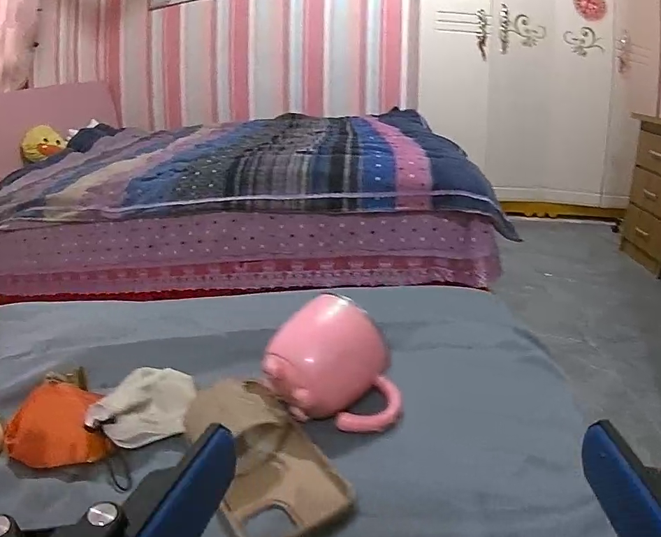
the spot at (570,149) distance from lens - 2.20 m.
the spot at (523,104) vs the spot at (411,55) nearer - The spot at (523,104).
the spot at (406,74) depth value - 2.69 m.
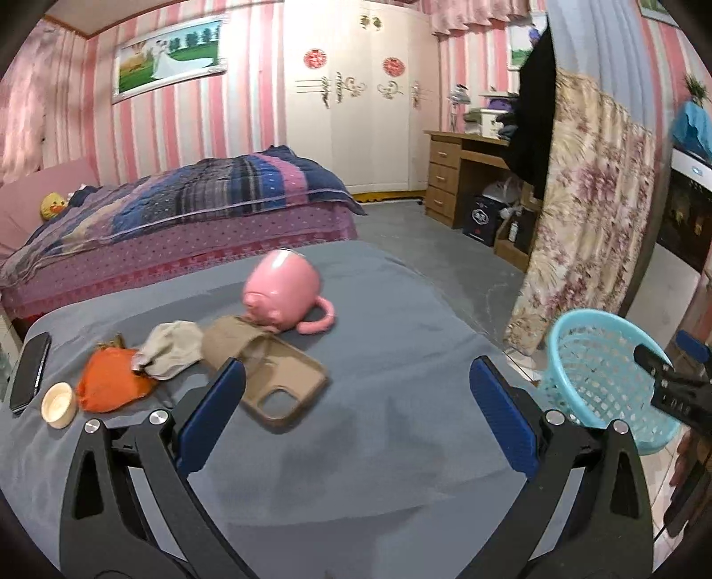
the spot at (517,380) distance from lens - 0.23 m.
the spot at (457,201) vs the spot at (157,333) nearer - The spot at (157,333).
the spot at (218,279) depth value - 0.36 m.
